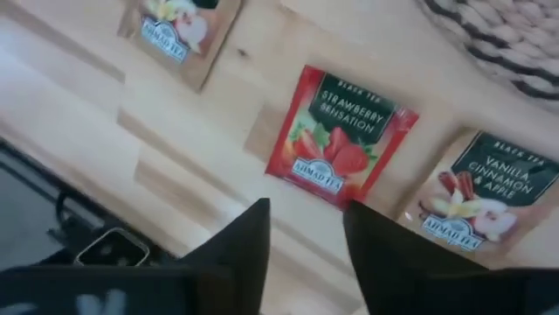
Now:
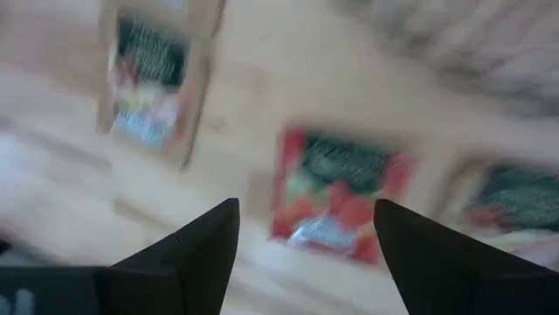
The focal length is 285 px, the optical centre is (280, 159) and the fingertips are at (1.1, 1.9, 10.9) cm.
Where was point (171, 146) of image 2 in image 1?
[192, 66]
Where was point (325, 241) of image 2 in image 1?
[315, 184]
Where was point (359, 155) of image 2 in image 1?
[364, 108]
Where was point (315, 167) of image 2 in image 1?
[322, 112]
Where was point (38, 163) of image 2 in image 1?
[47, 61]
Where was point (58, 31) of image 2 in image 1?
out of view
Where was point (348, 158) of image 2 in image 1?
[353, 109]
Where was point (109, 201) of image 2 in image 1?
[113, 113]
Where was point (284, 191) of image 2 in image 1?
[289, 130]
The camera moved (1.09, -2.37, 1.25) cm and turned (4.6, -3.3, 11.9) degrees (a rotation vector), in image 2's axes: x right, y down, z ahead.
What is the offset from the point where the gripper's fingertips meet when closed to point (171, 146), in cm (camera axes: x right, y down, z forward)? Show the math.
In image 1: (192, 66)
Lens distortion: small
Corrected for the turn = (192, 66) rotated by (-4.6, 3.3, -11.9) degrees = (197, 109)
Disparity in y = 109 − 146 = -37 px
Pixels from centre = 109 − 159 = -50 px
Depth = (focal length × move down − pixels from centre × move ahead) / disparity = (285 × (-2.37) − (-50) × 1.25) / (-37) = (-675.45 − (-62.5)) / (-37) = -612.95 / (-37) = 16.6 cm
Right of the camera = (x − centre x) × depth / focal length = (171 − 280) × 16.6 / 285 = -6.3 cm
Down from the camera = (y − centre y) × depth / focal length = (146 − 159) × 16.6 / 285 = -0.8 cm
From the fingertips = (right, down, depth) − fingertips = (-6.3, -0.8, 16.6) − (1.1, 1.9, 10.9) = (-7.4, -2.7, 5.7) cm
If I closed now, would that point be between the fingertips? no
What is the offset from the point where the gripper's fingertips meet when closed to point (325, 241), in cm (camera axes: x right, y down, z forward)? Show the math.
In image 1: (315, 184)
Lens distortion: small
Corrected for the turn = (315, 184) rotated by (-4.6, 3.3, -11.9) degrees = (339, 198)
Disparity in y = 198 − 241 = -43 px
Pixels from centre = 198 − 159 = 39 px
Depth = (focal length × move down − pixels from centre × move ahead) / disparity = (285 × (-2.37) − 39 × 1.25) / (-43) = (-675.45 − 48.75) / (-43) = -724.2 / (-43) = 16.8 cm
Right of the camera = (x − centre x) × depth / focal length = (325 − 280) × 16.8 / 285 = 2.7 cm
Down from the camera = (y − centre y) × depth / focal length = (241 − 159) × 16.8 / 285 = 4.8 cm
From the fingertips = (right, down, depth) − fingertips = (2.7, 4.8, 16.8) − (1.1, 1.9, 10.9) = (1.6, 2.9, 5.9) cm
If I closed now, would that point be between the fingertips? no
